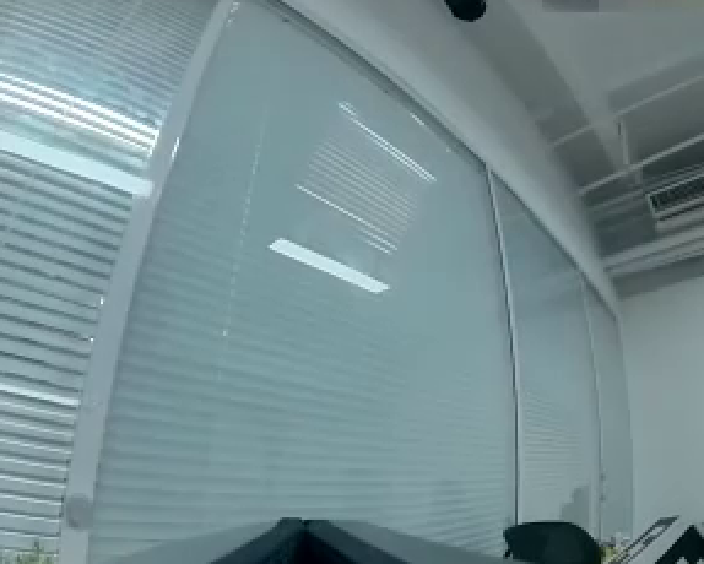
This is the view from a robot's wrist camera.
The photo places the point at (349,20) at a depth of forty-five inches.
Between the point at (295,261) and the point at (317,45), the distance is twenty-eight inches.
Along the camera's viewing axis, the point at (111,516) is thirteen inches out.
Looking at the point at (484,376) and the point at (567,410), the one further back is the point at (567,410).
